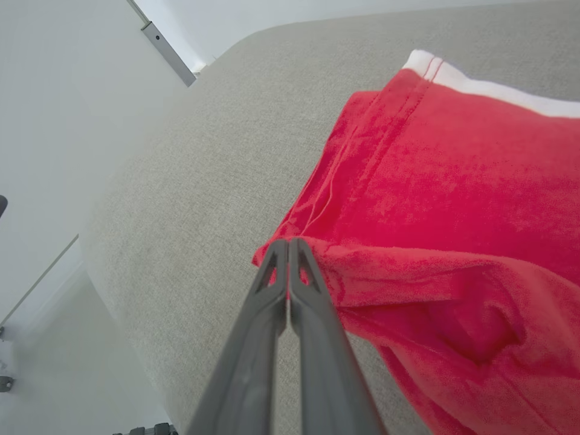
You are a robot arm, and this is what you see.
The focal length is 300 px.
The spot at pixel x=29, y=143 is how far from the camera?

32.6 in

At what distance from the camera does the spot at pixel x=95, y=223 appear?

17.7 in

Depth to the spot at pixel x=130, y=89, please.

44.4 in

